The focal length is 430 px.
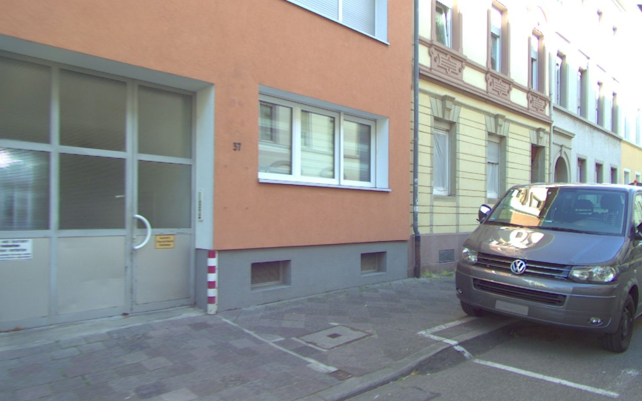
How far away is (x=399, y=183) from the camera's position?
885cm

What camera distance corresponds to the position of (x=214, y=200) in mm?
5812

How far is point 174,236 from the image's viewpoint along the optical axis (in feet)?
19.3

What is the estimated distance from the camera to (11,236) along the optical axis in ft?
14.8

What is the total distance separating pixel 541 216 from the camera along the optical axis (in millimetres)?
7122

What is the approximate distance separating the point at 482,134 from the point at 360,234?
5.44m

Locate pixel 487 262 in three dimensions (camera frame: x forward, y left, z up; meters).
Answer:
(5.56, -2.07, -0.75)

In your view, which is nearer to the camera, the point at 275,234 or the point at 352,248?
the point at 275,234

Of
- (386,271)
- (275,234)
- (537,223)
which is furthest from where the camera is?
(386,271)

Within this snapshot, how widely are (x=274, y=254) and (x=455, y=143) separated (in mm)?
6148

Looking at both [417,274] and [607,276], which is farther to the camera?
[417,274]

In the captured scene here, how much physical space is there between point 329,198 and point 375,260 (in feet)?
6.51

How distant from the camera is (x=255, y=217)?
6298mm

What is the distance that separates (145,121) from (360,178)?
13.5ft

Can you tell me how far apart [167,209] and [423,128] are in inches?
225

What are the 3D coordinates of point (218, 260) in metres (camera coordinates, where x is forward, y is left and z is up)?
(5.86, 1.42, -0.79)

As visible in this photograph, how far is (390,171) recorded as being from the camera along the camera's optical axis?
8647 mm

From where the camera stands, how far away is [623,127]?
832 inches

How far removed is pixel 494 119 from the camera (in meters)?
12.0

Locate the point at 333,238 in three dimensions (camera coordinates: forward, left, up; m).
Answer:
(7.44, -0.20, -0.62)

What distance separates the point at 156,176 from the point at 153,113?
1.08 metres

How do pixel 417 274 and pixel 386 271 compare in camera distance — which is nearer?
pixel 386 271

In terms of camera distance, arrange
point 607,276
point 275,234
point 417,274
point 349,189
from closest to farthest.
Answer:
1. point 607,276
2. point 275,234
3. point 349,189
4. point 417,274
